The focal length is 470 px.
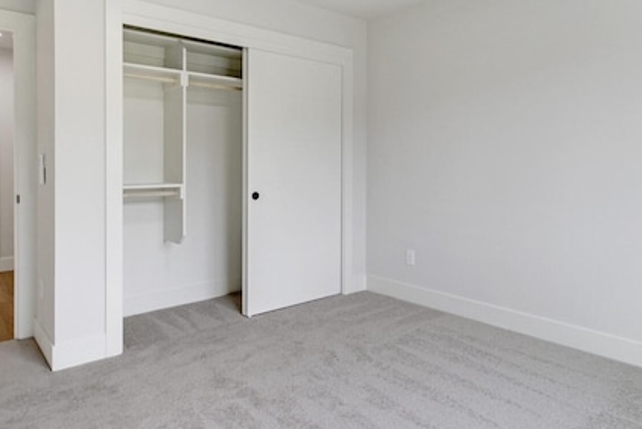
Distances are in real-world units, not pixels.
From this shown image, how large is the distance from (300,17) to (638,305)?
3.15 meters

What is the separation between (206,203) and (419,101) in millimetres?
2034

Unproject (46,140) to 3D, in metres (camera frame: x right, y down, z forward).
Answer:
(-1.68, -0.46, 2.93)

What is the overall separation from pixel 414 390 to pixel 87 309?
1.96 metres

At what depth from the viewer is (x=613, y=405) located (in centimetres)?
231

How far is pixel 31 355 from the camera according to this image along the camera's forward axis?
10.0 ft

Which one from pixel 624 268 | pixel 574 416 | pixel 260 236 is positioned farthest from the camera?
pixel 260 236

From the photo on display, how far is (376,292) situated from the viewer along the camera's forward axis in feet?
14.3

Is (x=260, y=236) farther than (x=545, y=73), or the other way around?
(x=260, y=236)

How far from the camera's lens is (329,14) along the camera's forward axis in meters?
3.98

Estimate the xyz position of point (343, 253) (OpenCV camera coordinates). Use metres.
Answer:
(0.21, 0.34, 4.33)

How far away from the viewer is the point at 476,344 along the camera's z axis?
3.10 m

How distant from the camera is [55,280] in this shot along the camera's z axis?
9.27 feet

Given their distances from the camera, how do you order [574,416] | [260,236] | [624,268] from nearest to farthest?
[574,416]
[624,268]
[260,236]

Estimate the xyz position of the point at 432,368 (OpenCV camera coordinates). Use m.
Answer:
(0.65, 0.88, 2.75)

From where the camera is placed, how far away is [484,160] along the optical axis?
11.2ft

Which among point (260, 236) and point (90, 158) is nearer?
point (90, 158)

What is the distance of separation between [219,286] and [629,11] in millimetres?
3668

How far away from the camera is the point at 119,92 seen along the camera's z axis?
9.56 ft

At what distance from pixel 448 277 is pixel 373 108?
5.48ft

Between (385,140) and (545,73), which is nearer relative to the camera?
(545,73)

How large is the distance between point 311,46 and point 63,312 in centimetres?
264

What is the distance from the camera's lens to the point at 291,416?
2.28 meters
